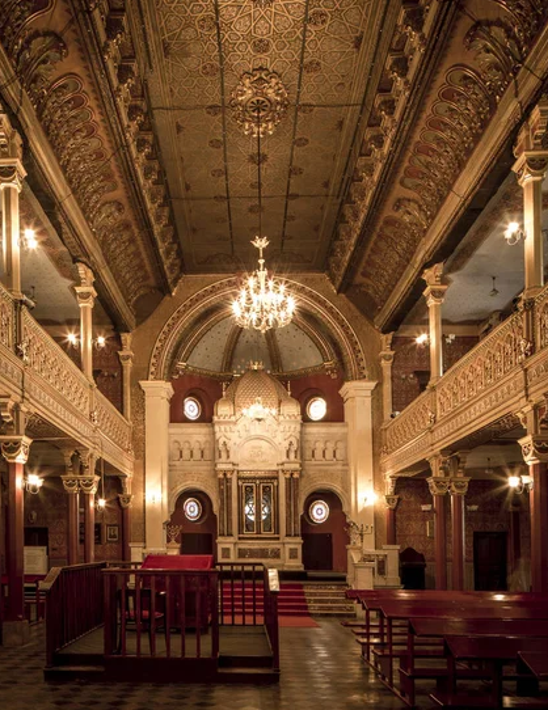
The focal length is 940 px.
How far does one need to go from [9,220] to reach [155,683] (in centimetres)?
635

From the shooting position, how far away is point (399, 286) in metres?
20.8

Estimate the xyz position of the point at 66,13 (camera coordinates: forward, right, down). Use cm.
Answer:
(1122, -249, -409)

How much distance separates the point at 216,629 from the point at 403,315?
14089 mm

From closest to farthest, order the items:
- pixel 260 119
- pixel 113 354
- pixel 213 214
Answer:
pixel 260 119, pixel 213 214, pixel 113 354

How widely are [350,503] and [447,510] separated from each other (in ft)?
8.40

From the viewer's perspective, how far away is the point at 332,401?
27487mm

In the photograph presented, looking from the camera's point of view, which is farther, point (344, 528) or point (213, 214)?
point (344, 528)

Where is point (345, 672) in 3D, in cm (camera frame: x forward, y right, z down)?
(1057, 80, 357)

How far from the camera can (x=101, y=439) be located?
768 inches

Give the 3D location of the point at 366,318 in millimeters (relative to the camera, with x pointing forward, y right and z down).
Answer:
(24842, 2444, -954)

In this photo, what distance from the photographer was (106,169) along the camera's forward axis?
1591cm

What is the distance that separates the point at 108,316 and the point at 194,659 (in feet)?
47.5

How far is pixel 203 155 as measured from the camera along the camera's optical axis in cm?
1798

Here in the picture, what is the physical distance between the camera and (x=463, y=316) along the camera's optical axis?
23452 mm

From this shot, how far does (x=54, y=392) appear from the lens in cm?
1488

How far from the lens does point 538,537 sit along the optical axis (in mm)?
11775

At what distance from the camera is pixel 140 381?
964 inches

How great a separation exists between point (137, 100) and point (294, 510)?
529 inches

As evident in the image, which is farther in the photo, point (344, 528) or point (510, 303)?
point (344, 528)

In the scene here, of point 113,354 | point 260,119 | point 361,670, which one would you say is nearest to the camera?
point 361,670

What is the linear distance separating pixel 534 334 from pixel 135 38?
6869 millimetres

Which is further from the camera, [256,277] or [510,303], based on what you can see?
[510,303]
